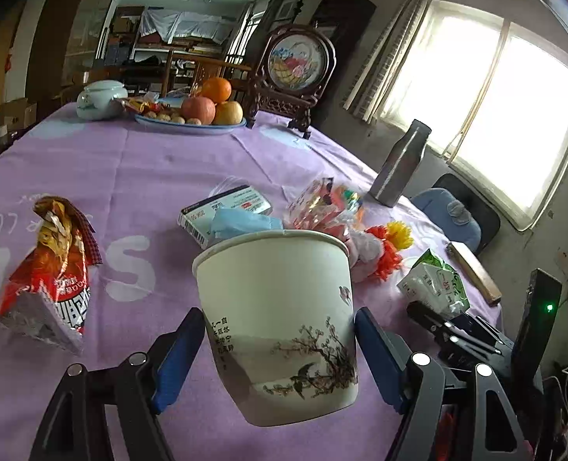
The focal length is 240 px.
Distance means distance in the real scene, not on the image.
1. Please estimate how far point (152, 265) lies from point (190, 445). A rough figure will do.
6 inches
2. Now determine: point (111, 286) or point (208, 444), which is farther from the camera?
point (111, 286)
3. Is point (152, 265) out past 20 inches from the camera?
no
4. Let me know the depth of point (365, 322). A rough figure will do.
4 inches
